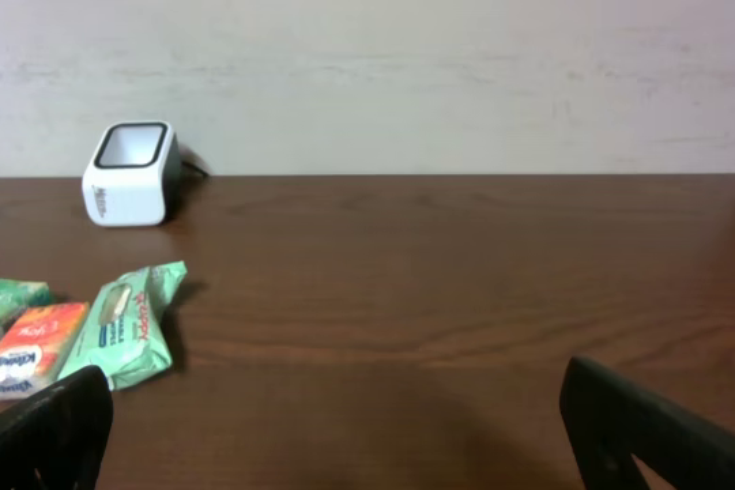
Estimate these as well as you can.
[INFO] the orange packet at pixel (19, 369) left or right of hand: Left.
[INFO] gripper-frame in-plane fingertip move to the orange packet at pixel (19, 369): 0.200 m left and 0.120 m down.
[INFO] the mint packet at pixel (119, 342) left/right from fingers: 0.140 m left.
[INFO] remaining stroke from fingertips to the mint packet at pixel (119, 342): 0.166 m.
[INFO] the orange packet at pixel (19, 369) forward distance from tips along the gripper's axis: 0.149 m.
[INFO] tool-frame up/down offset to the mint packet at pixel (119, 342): 0.111 m down.
